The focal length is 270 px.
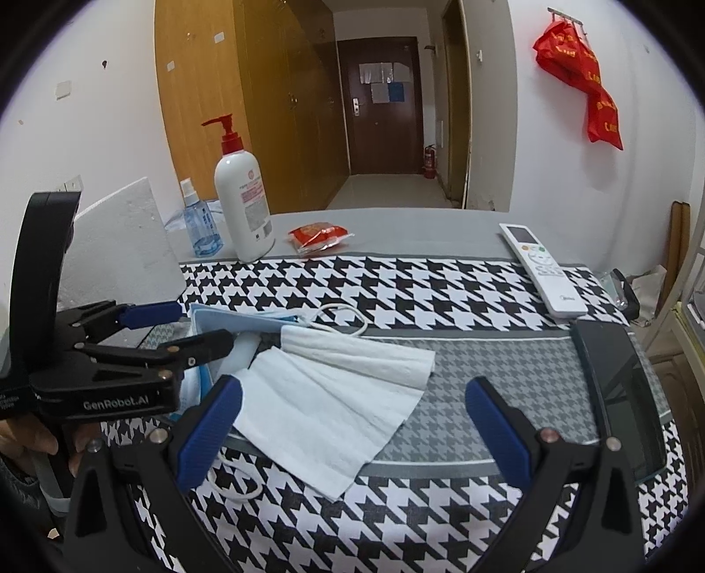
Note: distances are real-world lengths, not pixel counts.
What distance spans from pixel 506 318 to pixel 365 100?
3.706 meters

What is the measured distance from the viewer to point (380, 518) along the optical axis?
0.114 metres

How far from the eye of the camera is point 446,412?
0.162m

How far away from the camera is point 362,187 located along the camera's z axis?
3.035 meters

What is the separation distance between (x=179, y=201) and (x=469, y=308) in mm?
1763

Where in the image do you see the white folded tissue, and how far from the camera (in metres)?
(335, 397), 0.175 metres

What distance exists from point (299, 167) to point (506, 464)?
208.8cm

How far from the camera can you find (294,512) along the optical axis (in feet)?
0.388

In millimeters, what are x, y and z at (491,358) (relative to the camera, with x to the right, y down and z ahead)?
(110, 46, 191)

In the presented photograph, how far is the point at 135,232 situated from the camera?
0.713 feet

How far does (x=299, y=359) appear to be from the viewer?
199 millimetres

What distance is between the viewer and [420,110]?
281.4cm

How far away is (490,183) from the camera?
4.200 feet

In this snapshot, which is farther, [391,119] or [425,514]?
[391,119]

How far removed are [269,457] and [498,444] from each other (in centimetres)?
12.7

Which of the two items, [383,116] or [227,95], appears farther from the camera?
[383,116]

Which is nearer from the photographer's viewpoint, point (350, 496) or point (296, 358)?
point (350, 496)

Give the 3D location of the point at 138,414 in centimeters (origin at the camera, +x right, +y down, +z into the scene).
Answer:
(-9.8, 5.3, 8.6)
